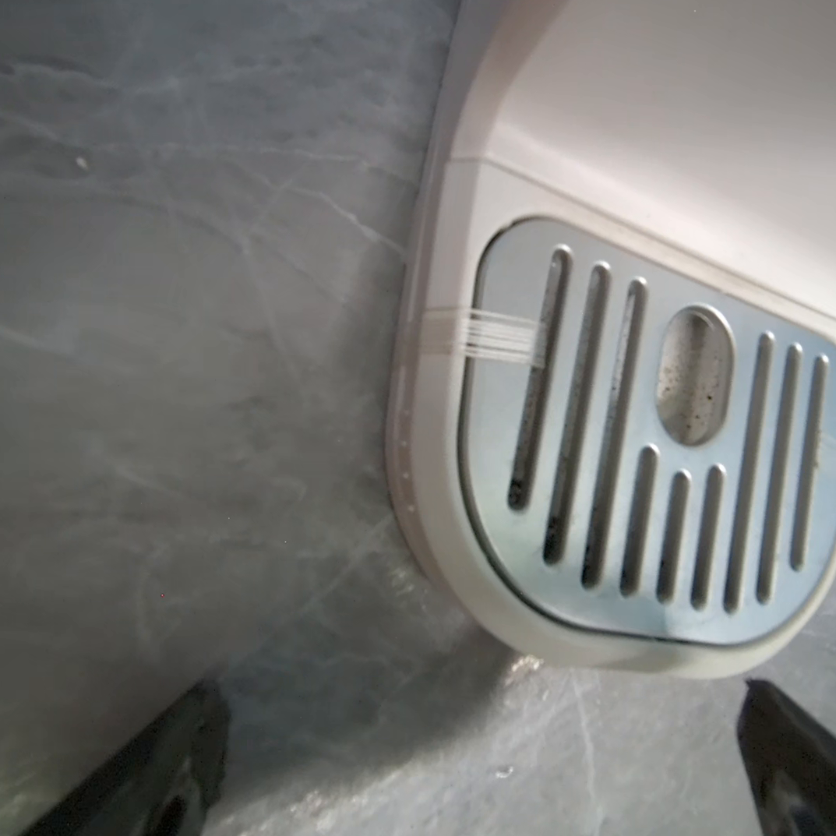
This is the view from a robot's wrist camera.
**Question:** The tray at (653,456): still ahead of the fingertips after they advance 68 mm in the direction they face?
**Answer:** No.

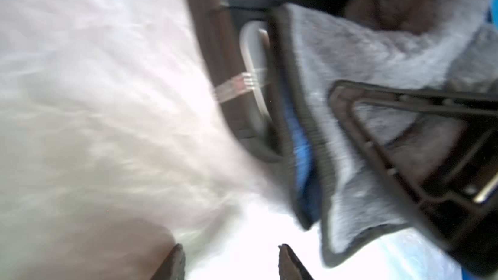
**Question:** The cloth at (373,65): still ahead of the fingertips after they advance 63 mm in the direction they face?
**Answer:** No.

